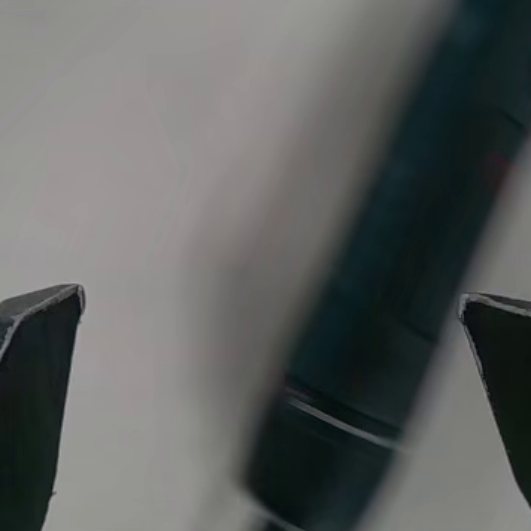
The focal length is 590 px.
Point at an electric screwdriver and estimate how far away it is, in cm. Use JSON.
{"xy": [324, 445], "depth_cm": 12.9}
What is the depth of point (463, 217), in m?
0.134
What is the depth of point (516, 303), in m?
0.091
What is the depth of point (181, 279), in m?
0.157
